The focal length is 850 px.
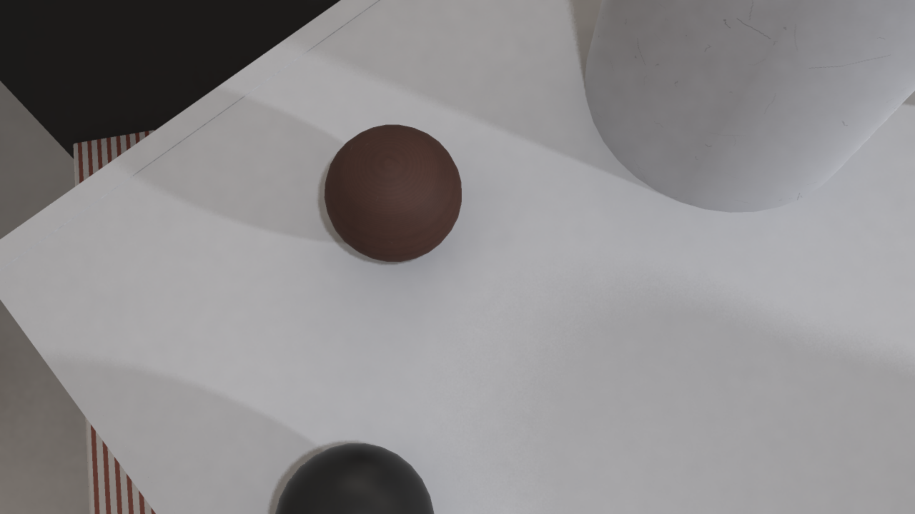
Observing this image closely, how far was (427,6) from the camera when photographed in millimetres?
294

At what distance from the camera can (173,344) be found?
25.3 cm

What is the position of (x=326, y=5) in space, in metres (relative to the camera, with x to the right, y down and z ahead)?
(-0.101, -0.193, 0.653)

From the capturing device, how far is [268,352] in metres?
0.25

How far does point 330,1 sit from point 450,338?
0.46 m

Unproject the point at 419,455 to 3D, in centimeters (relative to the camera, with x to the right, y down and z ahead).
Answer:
(-1.1, 5.6, 24.2)

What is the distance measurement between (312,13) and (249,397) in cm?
47.5

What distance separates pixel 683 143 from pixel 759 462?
0.09 metres

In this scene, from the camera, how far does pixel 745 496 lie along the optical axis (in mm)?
238

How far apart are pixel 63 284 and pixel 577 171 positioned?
16.3 centimetres

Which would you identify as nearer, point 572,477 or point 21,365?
point 572,477

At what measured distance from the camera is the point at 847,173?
272mm

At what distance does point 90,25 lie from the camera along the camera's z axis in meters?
0.62

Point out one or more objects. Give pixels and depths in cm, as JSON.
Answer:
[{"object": "ball", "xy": [393, 193], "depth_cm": 22.8}]

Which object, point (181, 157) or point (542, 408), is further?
point (181, 157)

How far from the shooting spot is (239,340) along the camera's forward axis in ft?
0.83

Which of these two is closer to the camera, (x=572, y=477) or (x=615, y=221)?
(x=572, y=477)

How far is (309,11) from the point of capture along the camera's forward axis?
656mm
